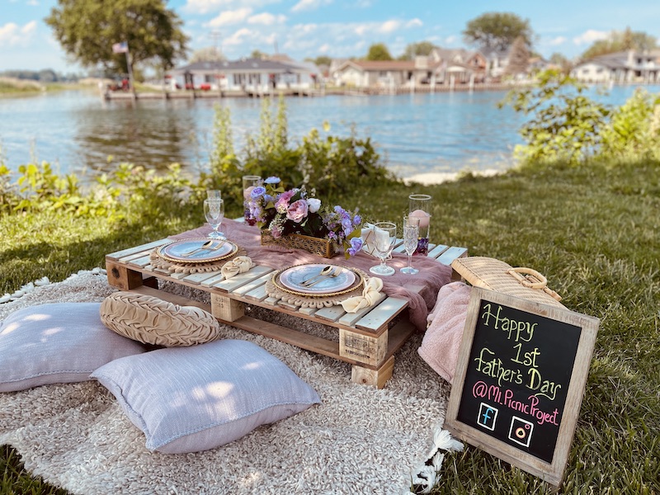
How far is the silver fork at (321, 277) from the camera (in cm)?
257.6
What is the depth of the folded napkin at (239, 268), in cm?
272.7
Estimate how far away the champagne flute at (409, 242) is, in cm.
265.0
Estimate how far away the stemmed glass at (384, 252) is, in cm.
269.1
